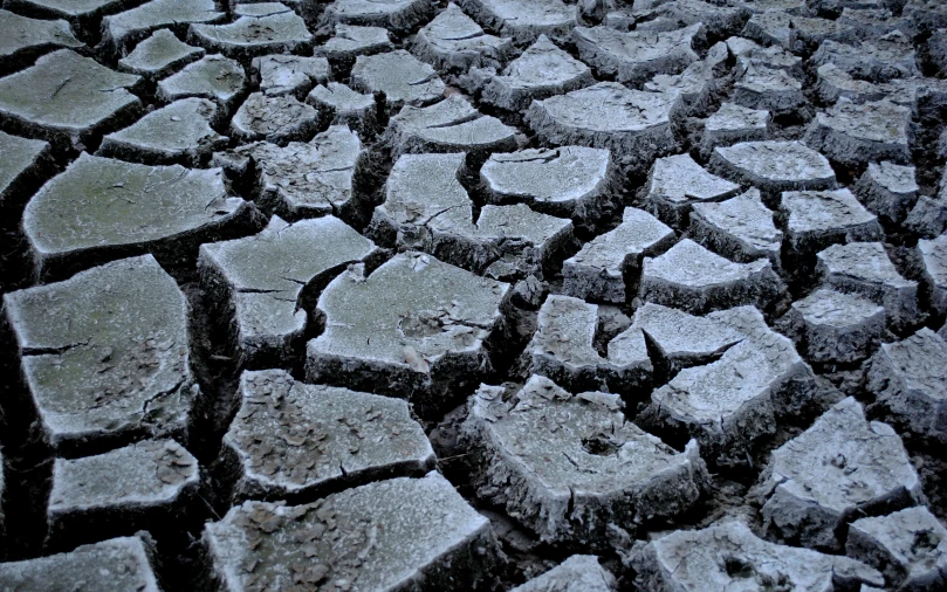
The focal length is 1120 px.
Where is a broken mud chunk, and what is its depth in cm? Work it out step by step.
Position in the image: (574, 462)
Edges: (461, 429), (695, 500)
Span in pixels = √((695 - 461)² + (500 - 429)²) = 245 px
Actual span ≈ 21.0 cm
Distance = focal length · actual span / span in pixels = 1120 · 21.0 / 245 = 96.0 cm
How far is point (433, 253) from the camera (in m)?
1.22
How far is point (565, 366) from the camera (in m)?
1.06
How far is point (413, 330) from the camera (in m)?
1.09
